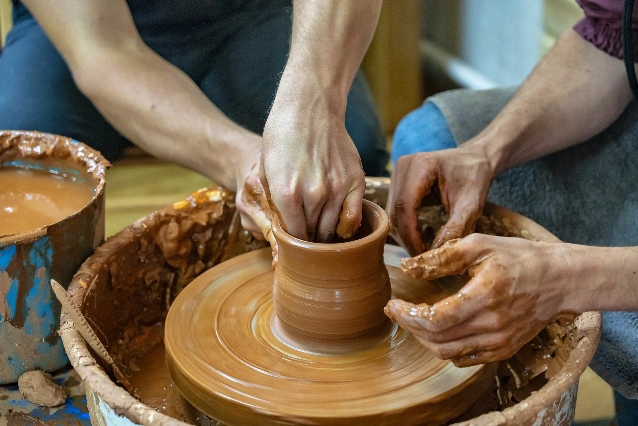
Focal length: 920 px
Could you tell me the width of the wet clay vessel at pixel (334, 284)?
142 mm
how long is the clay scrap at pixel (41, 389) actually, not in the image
54 mm
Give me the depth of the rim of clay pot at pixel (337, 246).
848 mm
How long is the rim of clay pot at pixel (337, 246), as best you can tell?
106 mm
